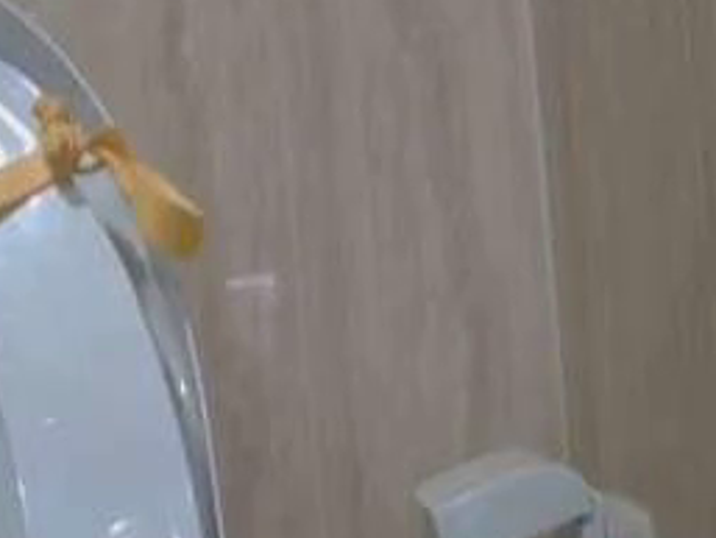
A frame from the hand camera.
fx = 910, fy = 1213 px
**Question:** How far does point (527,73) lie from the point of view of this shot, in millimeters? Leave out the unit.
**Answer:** 734

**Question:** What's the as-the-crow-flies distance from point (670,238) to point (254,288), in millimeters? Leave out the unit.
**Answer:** 295

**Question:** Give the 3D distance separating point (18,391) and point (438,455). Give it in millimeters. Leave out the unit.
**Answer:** 365

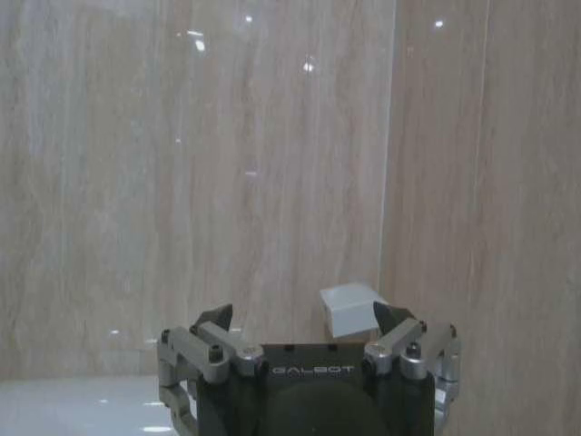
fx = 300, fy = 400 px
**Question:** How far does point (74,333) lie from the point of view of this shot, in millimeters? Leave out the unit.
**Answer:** 472

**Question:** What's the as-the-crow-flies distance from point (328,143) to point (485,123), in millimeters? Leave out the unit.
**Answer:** 251

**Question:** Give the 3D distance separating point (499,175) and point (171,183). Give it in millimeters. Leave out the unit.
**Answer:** 488

